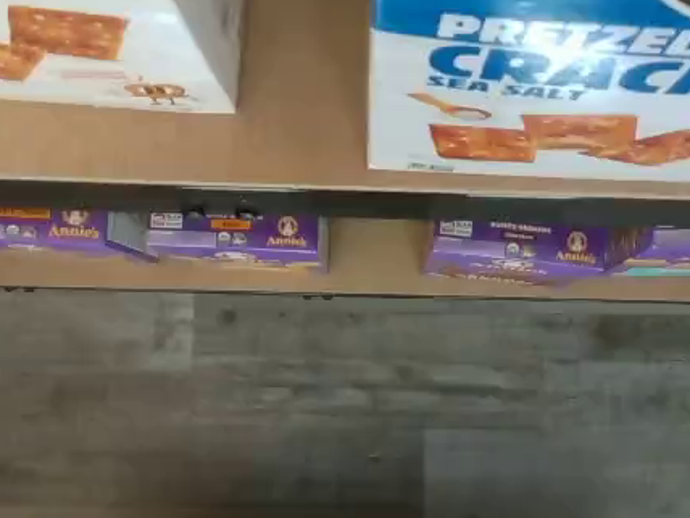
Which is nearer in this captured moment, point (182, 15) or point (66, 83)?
point (182, 15)

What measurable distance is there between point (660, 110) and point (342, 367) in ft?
2.676

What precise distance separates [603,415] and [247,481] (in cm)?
37.7

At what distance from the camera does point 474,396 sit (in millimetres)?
1015

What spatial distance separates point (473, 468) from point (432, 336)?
5.61 inches

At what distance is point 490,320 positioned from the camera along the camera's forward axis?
1.021 meters

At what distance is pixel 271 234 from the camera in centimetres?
77.1

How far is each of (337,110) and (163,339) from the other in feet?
2.459

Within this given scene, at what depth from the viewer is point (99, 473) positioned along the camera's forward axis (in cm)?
102.1

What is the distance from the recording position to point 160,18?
0.749ft

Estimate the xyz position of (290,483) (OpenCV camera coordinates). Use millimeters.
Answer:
(-56, 233, 1013)

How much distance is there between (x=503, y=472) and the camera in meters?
1.006

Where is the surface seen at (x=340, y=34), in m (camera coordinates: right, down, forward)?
(-0.001, -0.074, 0.322)

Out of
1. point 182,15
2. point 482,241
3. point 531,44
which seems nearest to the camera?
point 531,44

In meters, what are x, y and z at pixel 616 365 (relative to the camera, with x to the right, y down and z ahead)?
(0.284, 0.111, 1.012)

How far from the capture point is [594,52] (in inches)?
7.37

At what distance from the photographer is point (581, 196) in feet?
1.059

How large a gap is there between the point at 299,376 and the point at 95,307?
0.228 m

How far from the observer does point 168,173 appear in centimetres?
32.1

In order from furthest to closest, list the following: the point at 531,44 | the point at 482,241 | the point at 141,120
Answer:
1. the point at 482,241
2. the point at 141,120
3. the point at 531,44

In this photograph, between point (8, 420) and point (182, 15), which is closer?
point (182, 15)

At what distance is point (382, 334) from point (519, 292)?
15.4cm
